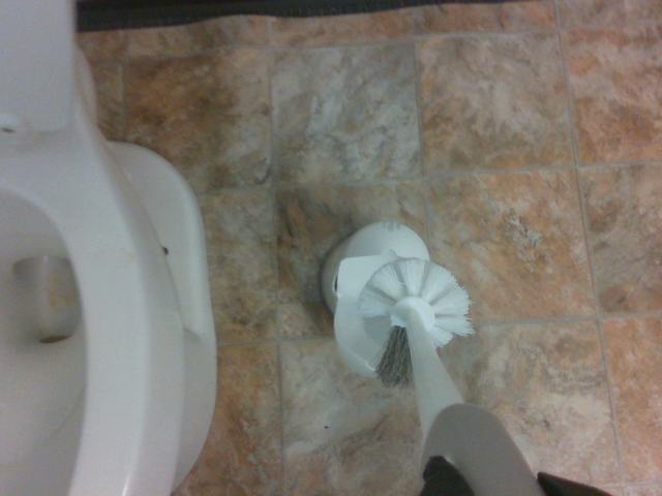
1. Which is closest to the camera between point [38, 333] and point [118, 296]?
Point [118, 296].
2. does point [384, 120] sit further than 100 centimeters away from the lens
No.
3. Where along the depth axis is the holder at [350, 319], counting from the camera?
64.4 centimeters.
